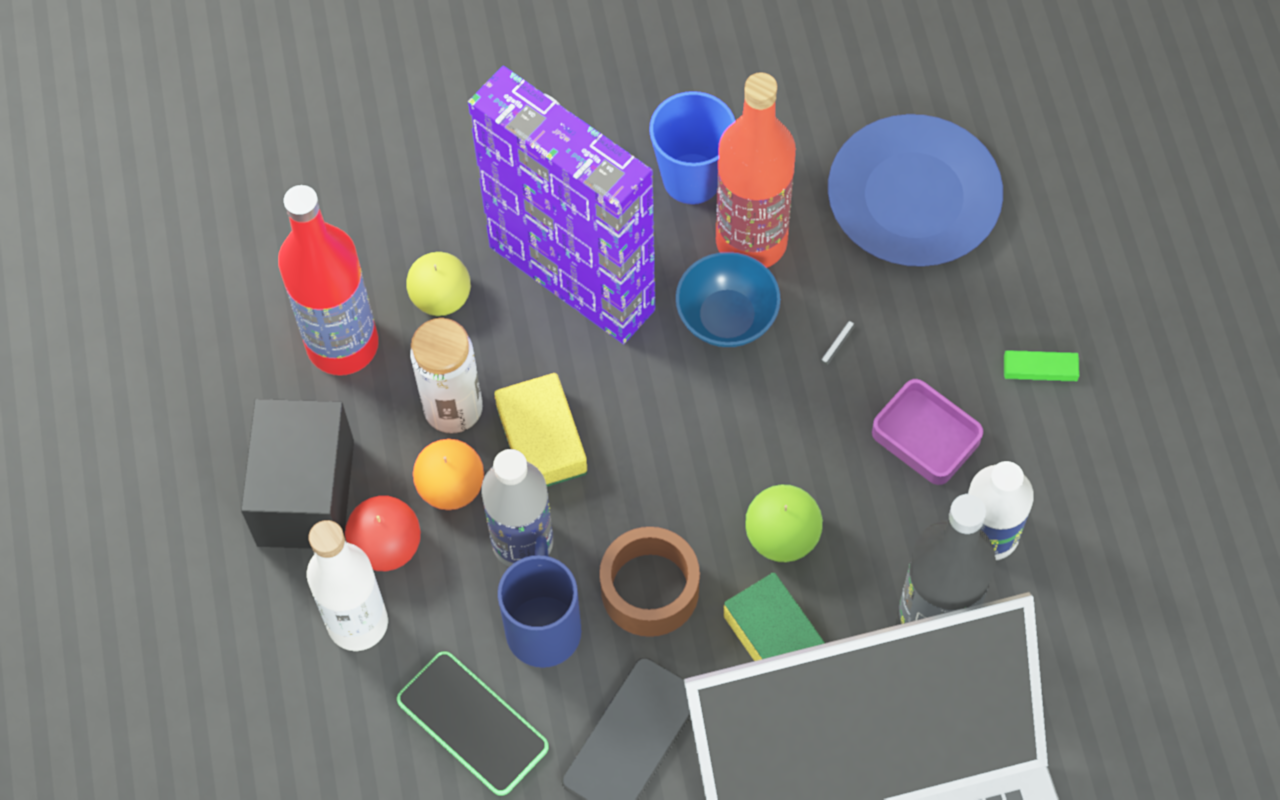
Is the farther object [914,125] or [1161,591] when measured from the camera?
[914,125]

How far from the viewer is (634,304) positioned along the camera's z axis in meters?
2.412

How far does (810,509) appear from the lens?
231.4 centimetres

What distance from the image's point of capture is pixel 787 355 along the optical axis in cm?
245.5

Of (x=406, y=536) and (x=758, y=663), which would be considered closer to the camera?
(x=758, y=663)

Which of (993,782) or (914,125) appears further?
(914,125)

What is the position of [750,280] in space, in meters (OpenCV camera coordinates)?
(0.116, -0.126, 2.474)

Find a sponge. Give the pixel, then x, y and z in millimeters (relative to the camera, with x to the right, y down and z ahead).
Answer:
(770, 620), at (127, 215, 2292)

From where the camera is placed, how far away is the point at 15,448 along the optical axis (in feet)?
7.946

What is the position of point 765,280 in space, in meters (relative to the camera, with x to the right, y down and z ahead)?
(0.131, -0.125, 2.460)

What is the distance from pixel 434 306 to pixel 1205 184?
839mm

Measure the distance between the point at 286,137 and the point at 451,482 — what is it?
0.484m

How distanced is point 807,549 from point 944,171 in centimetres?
48.1

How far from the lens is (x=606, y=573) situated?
2304 mm

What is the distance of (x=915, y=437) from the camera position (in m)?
2.410

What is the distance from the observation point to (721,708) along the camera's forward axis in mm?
2142

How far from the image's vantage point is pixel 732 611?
2296 millimetres

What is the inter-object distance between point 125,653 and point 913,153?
38.74 inches
